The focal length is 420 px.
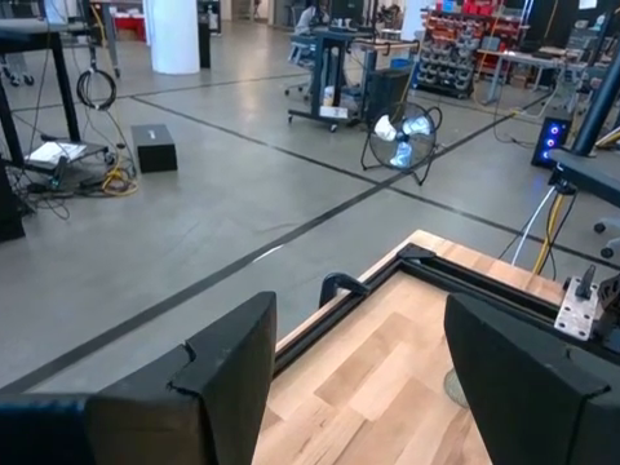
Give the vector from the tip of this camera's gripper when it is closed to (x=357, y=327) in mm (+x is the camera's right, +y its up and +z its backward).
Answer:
(62, -132, -556)

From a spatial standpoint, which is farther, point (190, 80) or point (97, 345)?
point (190, 80)

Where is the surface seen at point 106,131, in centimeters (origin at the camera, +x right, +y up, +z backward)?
(-177.4, 88.5, -370.3)

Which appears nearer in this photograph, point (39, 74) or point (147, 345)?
point (147, 345)

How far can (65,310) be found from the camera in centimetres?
186.0

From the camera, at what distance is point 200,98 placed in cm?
505.6

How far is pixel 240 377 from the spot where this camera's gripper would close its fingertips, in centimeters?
4.3

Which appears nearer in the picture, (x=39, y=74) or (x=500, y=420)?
(x=500, y=420)

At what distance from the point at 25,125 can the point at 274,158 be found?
213.4 centimetres

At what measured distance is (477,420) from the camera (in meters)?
0.088

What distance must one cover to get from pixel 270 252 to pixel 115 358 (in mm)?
984

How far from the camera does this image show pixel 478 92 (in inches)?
239.36

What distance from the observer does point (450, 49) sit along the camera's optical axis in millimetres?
5249

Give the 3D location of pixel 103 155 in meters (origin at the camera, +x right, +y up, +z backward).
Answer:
(-1.566, 0.585, -3.228)

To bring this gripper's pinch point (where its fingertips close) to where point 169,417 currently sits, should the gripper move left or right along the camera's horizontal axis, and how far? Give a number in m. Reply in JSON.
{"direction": "left", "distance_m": 0.031}

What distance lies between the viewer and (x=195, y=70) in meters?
5.802

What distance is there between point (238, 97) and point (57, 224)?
10.576ft

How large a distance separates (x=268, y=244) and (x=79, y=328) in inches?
41.06

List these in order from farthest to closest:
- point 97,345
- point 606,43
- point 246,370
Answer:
1. point 606,43
2. point 97,345
3. point 246,370

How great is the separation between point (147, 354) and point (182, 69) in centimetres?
488.7

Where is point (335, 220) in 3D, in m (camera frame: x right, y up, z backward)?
(0.167, 0.080, -2.746)

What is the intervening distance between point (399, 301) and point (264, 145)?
3.320 m

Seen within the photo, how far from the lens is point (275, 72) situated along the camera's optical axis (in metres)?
6.117

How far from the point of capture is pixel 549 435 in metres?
0.064

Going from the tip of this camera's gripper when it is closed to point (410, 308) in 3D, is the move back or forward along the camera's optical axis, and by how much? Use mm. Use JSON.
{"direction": "forward", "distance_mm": 607}

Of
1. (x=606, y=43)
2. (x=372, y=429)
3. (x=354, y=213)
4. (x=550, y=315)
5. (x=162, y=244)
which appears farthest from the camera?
(x=606, y=43)

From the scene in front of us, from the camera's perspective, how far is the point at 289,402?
1.752 ft
